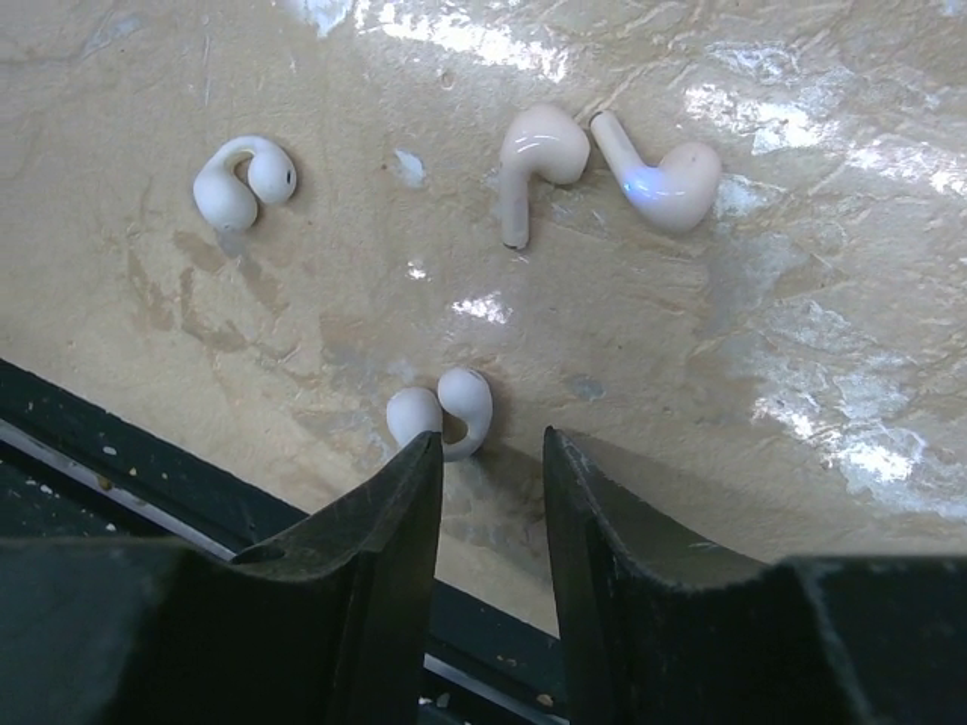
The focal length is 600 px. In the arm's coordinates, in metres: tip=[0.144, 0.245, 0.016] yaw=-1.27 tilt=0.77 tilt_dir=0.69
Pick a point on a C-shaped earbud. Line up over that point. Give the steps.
C-shaped earbud: at (438, 407)
Where the gripper would land: (500, 435)
Error right in the picture ≈ -0.015 m
Error up in the picture ≈ 0.008 m
Picture right, in the arm's axes = (cos(yaw), sin(yaw)) = (cos(-1.27), sin(-1.27)) = (0.296, -0.955)
Picture up, in the arm's axes = (-sin(yaw), cos(yaw)) = (0.955, 0.296)
Move = error right × picture right + error up × picture up = -0.015 × (0.296, -0.955) + 0.008 × (0.955, 0.296) = (0.003, 0.017) m
New position = tip + move = (0.144, 0.245) + (0.003, 0.017) = (0.147, 0.262) m
Length of the move = √(0.003² + 0.017²) = 0.017 m
Lined up already (within 0.02 m)? 0.017 < 0.02, so yes
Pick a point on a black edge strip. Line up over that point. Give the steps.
Black edge strip: at (144, 455)
Where the gripper would land: (500, 435)
Error right in the picture ≈ -0.140 m
Error up in the picture ≈ -0.023 m
Picture right, in the arm's axes = (cos(yaw), sin(yaw)) = (cos(-1.27), sin(-1.27)) = (0.296, -0.955)
Picture up, in the arm's axes = (-sin(yaw), cos(yaw)) = (0.955, 0.296)
Move = error right × picture right + error up × picture up = -0.140 × (0.296, -0.955) + (-0.023) × (0.955, 0.296) = (-0.063, 0.127) m
New position = tip + move = (0.144, 0.245) + (-0.063, 0.127) = (0.081, 0.372) m
Length of the move = √((-0.063)² + 0.127²) = 0.142 m
Lined up already (within 0.02 m)? 0.142 ≥ 0.02, so no
